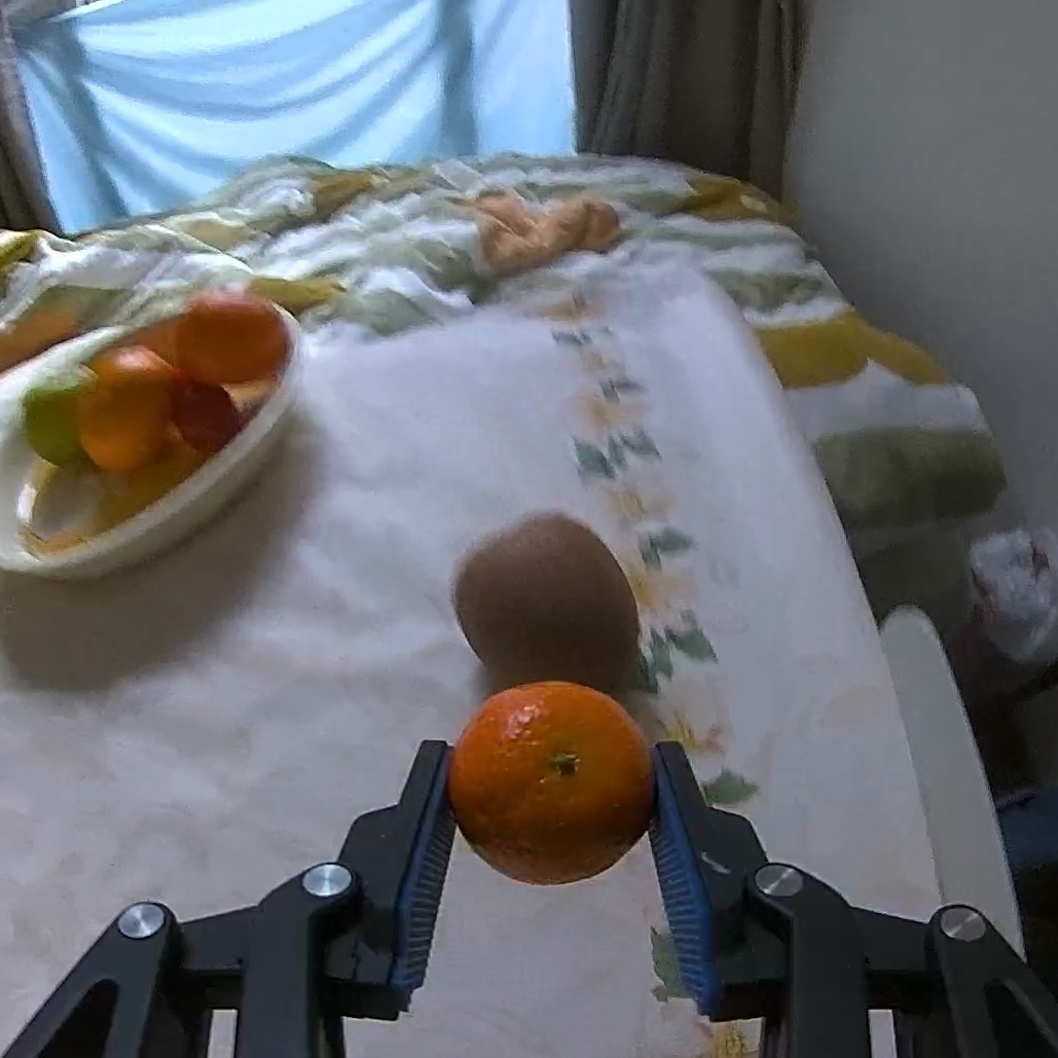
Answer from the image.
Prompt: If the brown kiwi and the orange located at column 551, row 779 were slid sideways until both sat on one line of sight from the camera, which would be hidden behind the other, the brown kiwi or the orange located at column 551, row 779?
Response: The brown kiwi

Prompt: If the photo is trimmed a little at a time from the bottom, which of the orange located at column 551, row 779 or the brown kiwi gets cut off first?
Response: The orange

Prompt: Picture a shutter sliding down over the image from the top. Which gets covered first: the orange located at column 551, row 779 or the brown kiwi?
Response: The brown kiwi

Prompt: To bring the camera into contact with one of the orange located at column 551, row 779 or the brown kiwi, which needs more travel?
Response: The brown kiwi

